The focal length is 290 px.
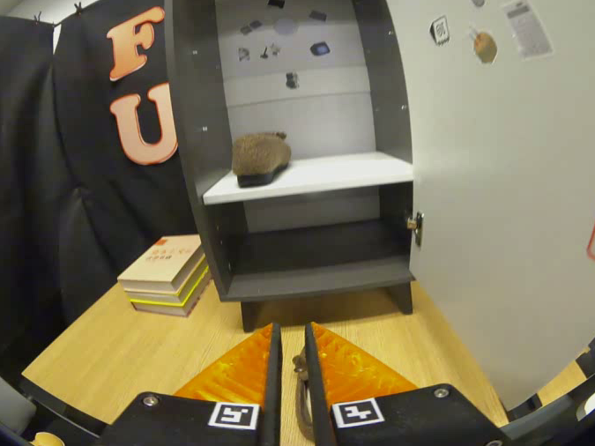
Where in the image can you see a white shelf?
(331, 174)

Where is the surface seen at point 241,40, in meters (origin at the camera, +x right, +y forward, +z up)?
(-0.128, 0.536, 0.484)

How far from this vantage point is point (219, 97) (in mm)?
527

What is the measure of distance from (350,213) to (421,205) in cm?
28.7

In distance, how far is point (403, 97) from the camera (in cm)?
40.8

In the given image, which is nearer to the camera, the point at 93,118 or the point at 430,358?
the point at 430,358

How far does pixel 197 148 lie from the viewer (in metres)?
0.393

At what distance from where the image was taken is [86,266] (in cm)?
86.4

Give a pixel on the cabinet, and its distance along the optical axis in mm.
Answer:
(195, 143), 388 mm

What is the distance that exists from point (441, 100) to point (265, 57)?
1.518ft

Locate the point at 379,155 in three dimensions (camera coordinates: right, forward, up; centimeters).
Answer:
(17.0, 56.4, 15.7)

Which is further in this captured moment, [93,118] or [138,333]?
[93,118]

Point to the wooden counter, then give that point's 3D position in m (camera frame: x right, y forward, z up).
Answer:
[111,345], at (-0.375, 0.450, -0.297)

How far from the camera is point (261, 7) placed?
0.502 meters

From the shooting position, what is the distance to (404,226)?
1.596ft

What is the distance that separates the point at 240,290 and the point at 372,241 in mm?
275

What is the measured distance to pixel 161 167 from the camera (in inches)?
31.77

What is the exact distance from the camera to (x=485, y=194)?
23.4 centimetres

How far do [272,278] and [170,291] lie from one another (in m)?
0.225

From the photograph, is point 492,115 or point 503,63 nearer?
point 503,63
